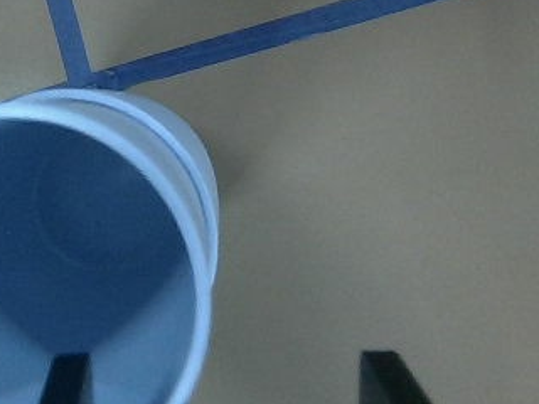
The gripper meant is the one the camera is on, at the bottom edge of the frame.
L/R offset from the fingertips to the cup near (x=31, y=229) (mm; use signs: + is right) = -64
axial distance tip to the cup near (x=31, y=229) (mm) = 138
